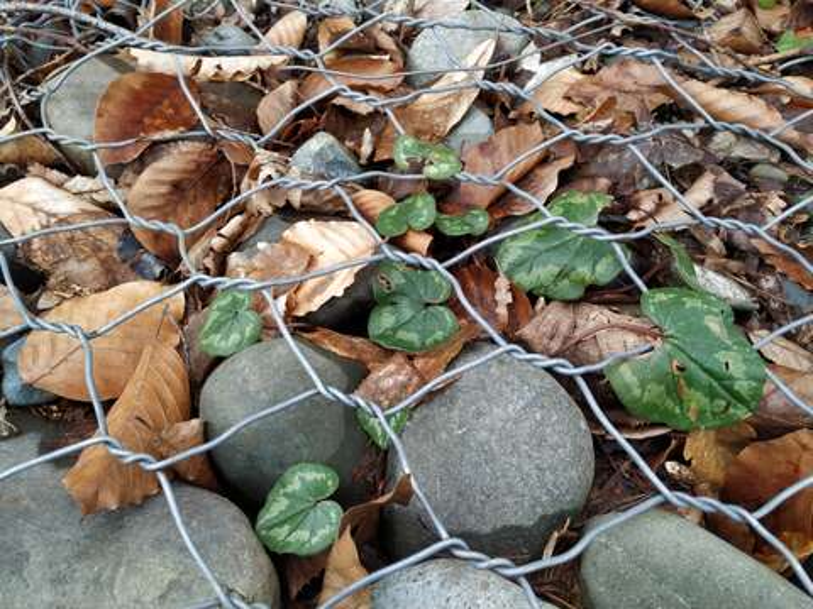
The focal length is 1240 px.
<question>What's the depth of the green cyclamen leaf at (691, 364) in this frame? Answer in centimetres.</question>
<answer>About 51.2 centimetres</answer>
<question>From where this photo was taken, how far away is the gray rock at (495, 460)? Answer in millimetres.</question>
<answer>About 512 millimetres</answer>
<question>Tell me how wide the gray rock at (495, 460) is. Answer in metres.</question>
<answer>About 0.098 metres</answer>
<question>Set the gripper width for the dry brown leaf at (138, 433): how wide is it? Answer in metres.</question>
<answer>About 0.051 metres</answer>
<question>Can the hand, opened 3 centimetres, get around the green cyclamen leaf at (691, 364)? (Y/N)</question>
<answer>N</answer>
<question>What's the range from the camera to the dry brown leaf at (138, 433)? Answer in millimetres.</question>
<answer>About 516 millimetres</answer>
